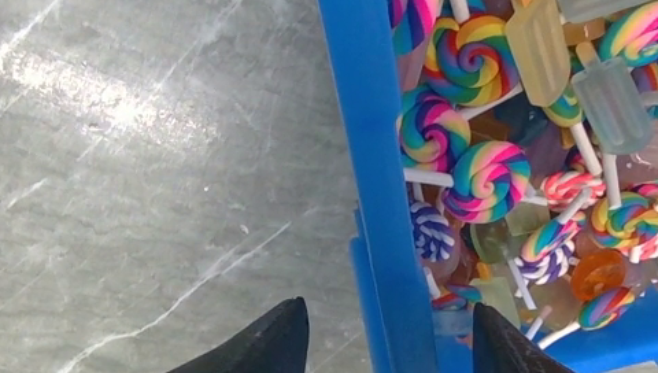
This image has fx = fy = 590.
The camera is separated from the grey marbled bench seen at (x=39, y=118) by 218 mm.
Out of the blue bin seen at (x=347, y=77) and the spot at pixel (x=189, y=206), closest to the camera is the blue bin seen at (x=347, y=77).
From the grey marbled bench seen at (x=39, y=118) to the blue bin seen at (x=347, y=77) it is 151 mm.
